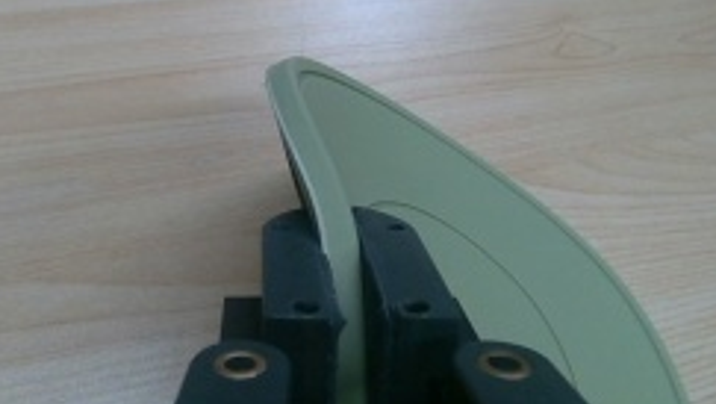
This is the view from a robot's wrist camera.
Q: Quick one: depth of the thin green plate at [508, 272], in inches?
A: 7.8 in.
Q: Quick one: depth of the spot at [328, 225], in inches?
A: 4.1 in.
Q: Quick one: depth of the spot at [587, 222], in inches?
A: 8.9 in.
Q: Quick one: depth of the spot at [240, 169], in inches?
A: 7.7 in.
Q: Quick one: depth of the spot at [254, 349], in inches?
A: 2.9 in.
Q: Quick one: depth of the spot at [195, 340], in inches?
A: 6.4 in.
